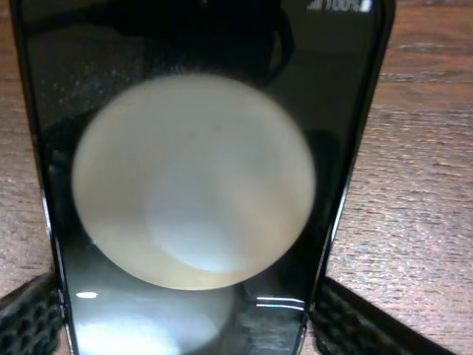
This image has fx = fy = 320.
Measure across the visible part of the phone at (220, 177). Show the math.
Real span ≈ 7.6 cm
Edge pixels: (39, 177), (349, 177)
Span in the image = 349 - 39 = 310 px
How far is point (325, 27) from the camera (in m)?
0.062
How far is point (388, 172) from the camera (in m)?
0.082
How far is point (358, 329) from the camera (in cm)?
7.5
